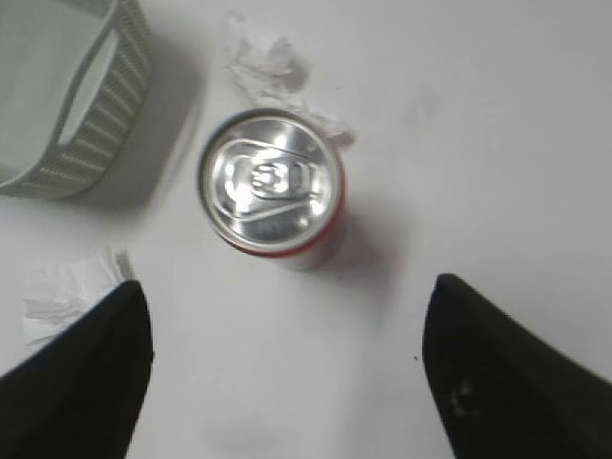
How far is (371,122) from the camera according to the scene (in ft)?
1.092

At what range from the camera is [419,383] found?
0.311m

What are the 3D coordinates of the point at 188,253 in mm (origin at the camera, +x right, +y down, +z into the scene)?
(-74, 15, 336)

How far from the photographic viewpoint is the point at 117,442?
102 millimetres

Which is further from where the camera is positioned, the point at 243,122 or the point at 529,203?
the point at 529,203

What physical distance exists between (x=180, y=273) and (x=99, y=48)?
0.140 meters

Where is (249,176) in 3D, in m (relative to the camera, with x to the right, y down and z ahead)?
(-0.021, -0.019, 0.193)

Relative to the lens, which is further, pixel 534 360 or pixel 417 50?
pixel 417 50

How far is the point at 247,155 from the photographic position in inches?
7.66

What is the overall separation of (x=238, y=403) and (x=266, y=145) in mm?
186

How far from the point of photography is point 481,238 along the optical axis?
0.316m

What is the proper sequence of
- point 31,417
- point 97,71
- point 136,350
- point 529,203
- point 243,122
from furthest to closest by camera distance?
1. point 529,203
2. point 97,71
3. point 243,122
4. point 136,350
5. point 31,417

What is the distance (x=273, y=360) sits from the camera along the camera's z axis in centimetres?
32.2

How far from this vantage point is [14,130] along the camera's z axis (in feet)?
1.159

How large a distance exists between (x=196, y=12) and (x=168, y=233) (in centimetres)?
15.1

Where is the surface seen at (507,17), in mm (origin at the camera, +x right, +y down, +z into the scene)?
(124, -131, 331)

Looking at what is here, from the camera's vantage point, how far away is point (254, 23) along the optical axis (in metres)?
0.348

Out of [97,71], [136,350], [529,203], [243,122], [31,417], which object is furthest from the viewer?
[529,203]

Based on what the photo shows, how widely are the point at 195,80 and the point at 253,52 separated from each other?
0.045 meters

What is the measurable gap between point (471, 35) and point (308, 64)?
103 mm

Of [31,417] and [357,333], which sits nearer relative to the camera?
[31,417]

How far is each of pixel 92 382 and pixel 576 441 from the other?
0.072 metres

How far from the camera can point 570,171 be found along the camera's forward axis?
0.315 meters
